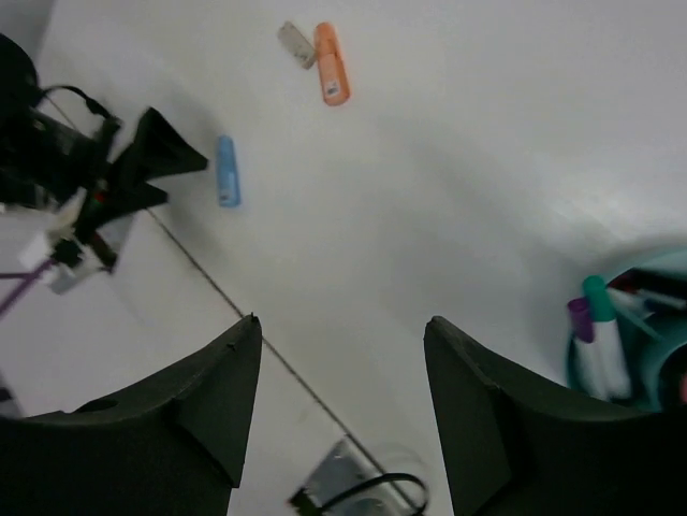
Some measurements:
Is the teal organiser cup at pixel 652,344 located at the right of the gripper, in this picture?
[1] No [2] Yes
2
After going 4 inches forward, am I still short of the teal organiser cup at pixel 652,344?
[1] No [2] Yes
1
